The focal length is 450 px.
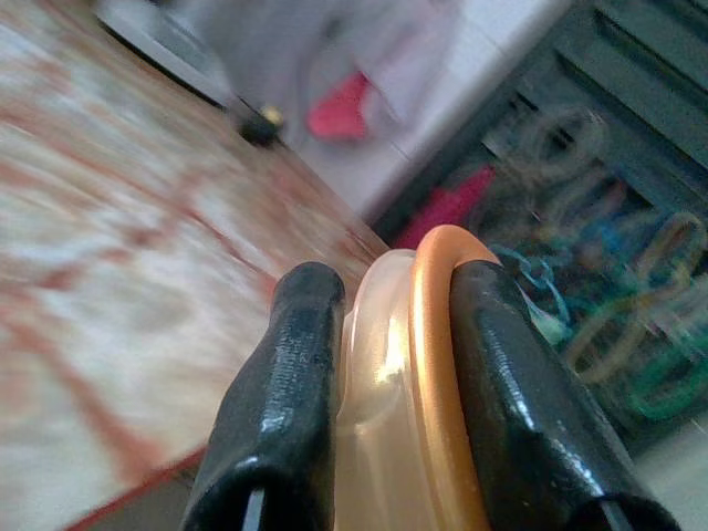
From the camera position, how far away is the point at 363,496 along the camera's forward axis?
0.076m

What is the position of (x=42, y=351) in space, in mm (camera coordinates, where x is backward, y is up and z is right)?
(-224, -44, -159)

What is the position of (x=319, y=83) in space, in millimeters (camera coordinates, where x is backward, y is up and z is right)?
(-1000, 407, -86)

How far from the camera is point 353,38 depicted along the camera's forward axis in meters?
0.972

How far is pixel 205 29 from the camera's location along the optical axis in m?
0.865

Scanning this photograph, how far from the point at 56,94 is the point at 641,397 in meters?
1.112

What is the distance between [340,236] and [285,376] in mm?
695

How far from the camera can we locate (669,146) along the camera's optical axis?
0.929m

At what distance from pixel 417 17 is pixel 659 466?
3.558ft

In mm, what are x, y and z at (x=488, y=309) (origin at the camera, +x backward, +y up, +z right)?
(-77, -8, 22)

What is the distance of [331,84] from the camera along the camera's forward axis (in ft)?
3.261

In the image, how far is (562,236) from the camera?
3.125 feet

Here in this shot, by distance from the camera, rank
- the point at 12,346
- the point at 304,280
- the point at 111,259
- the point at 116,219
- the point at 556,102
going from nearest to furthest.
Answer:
the point at 304,280 → the point at 12,346 → the point at 111,259 → the point at 116,219 → the point at 556,102

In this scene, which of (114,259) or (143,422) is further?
(114,259)

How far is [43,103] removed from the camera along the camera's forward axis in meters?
0.408

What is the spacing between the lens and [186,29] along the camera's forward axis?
83.3 cm

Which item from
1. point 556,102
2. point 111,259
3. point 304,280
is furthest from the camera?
point 556,102

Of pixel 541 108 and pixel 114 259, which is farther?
pixel 541 108

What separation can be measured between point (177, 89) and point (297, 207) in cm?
28.9

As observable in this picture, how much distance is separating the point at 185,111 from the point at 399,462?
2.337 feet

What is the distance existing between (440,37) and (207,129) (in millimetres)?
554

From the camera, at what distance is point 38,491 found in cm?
17.6

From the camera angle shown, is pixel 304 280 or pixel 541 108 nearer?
pixel 304 280
